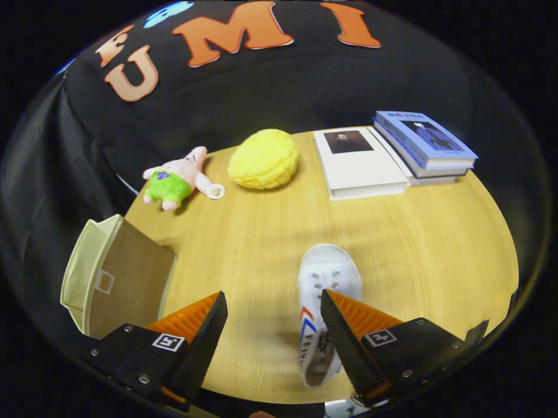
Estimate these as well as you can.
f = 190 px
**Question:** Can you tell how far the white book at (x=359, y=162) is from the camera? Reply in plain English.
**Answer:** About 37.8 centimetres.

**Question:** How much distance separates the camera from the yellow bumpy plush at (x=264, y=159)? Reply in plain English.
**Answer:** It's roughly 37.8 centimetres from the lens.

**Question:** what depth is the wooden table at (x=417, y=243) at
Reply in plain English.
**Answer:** That's 25.4 centimetres.

